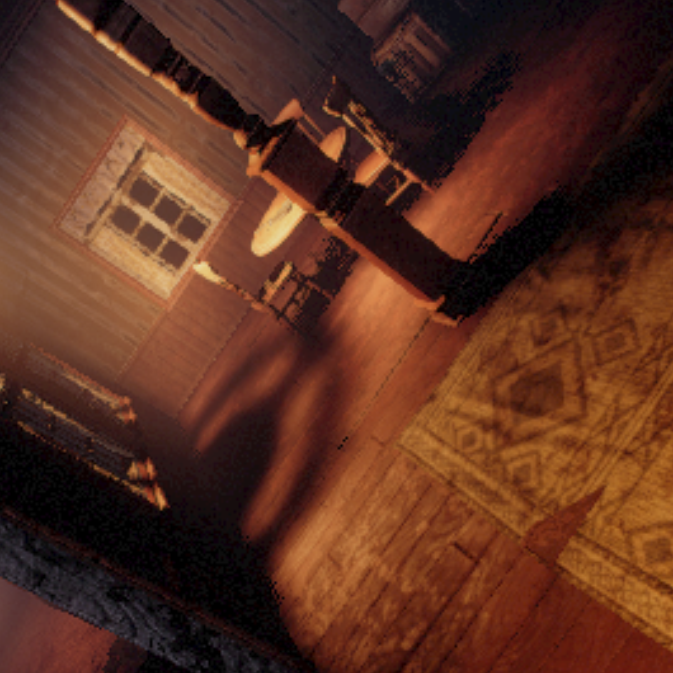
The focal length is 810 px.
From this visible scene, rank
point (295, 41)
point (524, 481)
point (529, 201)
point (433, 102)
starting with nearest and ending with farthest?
point (524, 481) → point (529, 201) → point (433, 102) → point (295, 41)

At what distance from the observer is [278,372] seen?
7.83 m

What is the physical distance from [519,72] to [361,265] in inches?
81.8

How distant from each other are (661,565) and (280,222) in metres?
5.25

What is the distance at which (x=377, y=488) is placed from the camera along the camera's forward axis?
4.99m

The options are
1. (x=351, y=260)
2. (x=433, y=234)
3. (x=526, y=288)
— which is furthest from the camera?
(x=351, y=260)

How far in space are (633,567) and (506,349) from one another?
72.3 inches

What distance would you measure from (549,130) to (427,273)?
5.19ft

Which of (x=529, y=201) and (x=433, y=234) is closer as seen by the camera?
(x=529, y=201)

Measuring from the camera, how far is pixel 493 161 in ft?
21.6

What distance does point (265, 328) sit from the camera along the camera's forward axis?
29.6 ft

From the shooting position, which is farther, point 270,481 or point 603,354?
point 270,481

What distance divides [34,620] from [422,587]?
1219 cm

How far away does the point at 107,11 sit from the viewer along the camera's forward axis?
456cm

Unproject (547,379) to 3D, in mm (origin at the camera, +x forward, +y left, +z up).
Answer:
(4235, -1068, -239)

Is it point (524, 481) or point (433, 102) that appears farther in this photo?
point (433, 102)

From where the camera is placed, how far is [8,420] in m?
5.03

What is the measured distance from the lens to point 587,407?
12.6 ft

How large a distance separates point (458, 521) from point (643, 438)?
42.9 inches

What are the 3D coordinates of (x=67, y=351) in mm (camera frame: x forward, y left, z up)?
(9540, 3224, -206)

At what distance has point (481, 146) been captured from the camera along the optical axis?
700cm

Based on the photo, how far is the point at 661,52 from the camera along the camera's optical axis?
5.45 metres

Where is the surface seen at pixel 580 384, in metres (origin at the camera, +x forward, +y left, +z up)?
(4.00, -1.16, -0.25)
